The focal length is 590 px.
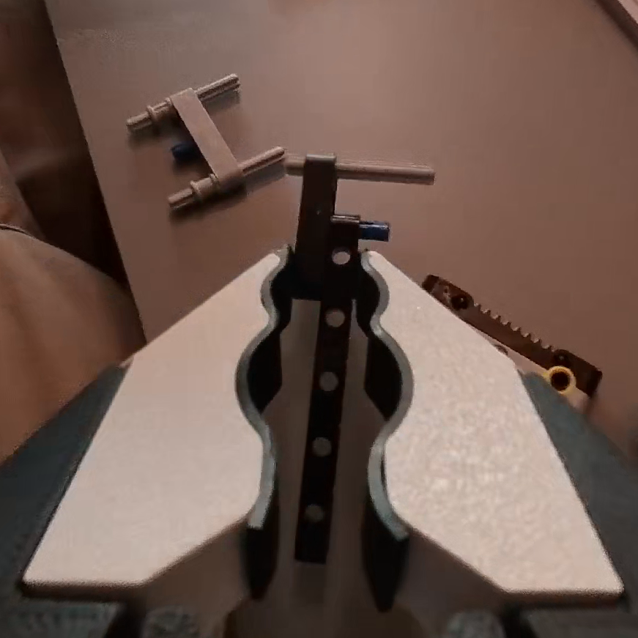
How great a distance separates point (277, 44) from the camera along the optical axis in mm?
205

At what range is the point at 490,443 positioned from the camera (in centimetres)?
8.1

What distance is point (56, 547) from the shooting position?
0.224 feet

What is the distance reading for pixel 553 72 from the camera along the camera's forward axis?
0.202 metres

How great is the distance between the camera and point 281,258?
0.126m

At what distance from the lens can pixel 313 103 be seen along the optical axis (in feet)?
0.647

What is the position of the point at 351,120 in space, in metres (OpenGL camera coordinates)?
(0.011, 0.067, -0.195)

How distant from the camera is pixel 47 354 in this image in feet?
0.573

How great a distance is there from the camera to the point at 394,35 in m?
0.207

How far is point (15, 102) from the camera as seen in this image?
25.6cm

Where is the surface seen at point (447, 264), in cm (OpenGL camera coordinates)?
(3.9, 1.7, -17.8)
